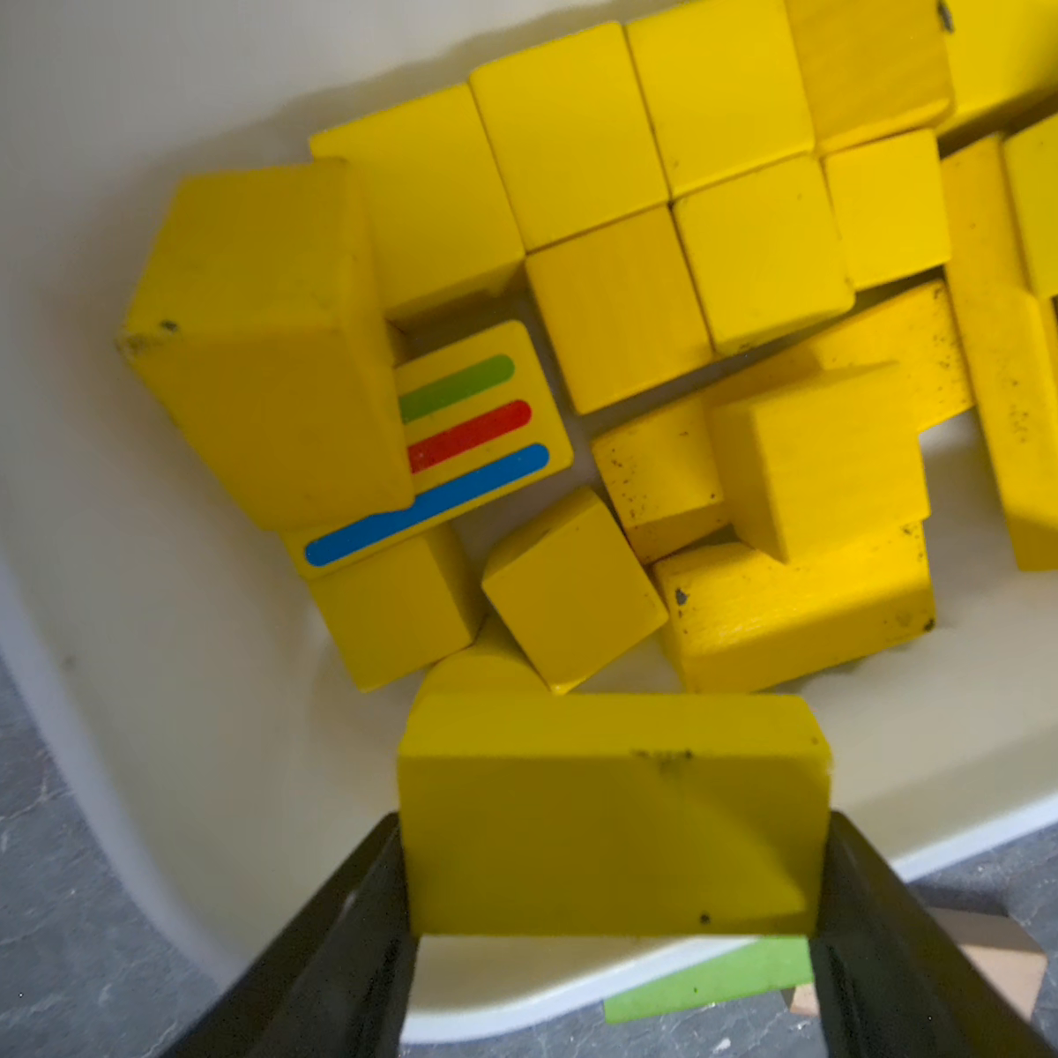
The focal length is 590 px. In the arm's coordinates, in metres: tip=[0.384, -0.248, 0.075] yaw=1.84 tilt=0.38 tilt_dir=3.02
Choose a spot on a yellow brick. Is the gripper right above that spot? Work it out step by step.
Yellow brick: at (608, 815)
Going straight down, the gripper lands at: (607, 848)
Error right in the image ≈ -0.002 m
Error up in the image ≈ 0.012 m
Image right, in the arm's axes = (cos(yaw), sin(yaw)) = (cos(1.84), sin(1.84)) = (-0.266, 0.964)
Image up, in the arm's axes = (-sin(yaw), cos(yaw)) = (-0.964, -0.266)
Move = error right * image right + error up * image up = -0.002 * (-0.266, 0.964) + 0.012 * (-0.964, -0.266) = (-0.011, -0.005) m
New position = tip + move = (0.384, -0.248) + (-0.011, -0.005) = (0.373, -0.253) m
Distance to move = sqrt((-0.011)^2 + (-0.005)^2) = 0.012 m
Lined up (within 0.02 m)? 0.012 < 0.02, so yes
